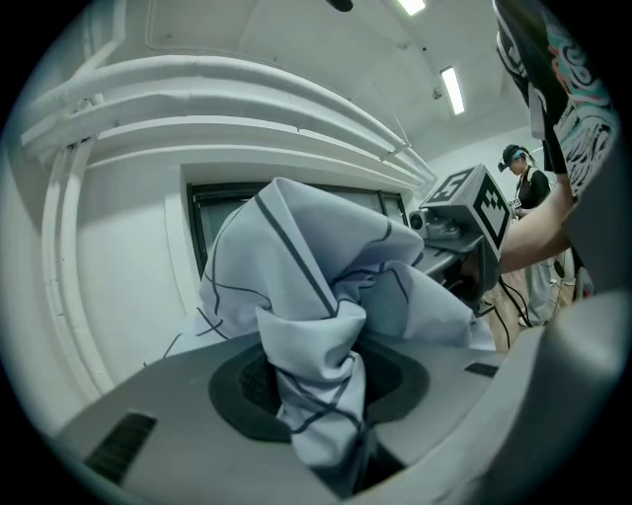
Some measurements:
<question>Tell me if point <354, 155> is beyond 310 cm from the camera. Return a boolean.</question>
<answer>False</answer>
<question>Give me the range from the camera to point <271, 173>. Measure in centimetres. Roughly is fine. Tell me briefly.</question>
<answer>Estimated at 109 cm.</answer>
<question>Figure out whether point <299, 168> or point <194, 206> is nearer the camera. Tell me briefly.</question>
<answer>Closer: point <194, 206></answer>
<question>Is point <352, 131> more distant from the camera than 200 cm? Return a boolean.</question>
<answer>False</answer>
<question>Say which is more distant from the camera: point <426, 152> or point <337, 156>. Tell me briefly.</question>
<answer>Farther: point <426, 152></answer>
